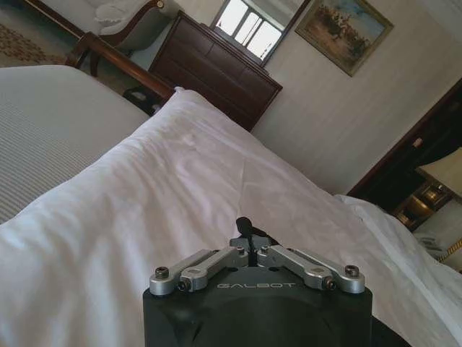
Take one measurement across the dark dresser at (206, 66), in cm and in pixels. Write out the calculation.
Real size ≈ 113.2 cm
Edges: (165, 42), (269, 103)
Size in the image = sqrt((269 - 165)^2 + (103 - 42)^2) = 121 px
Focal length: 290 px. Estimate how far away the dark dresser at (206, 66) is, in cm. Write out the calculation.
Distance from the camera = focal length * real size / size in the image = 290 * 113.2 / 121 = 271.3 cm
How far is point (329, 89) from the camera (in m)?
3.164
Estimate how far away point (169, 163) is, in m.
0.685
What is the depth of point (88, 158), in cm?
79.0
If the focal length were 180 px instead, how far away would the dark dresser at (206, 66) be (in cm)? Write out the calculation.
Distance from the camera = focal length * real size / size in the image = 180 * 113.2 / 121 = 168.4 cm
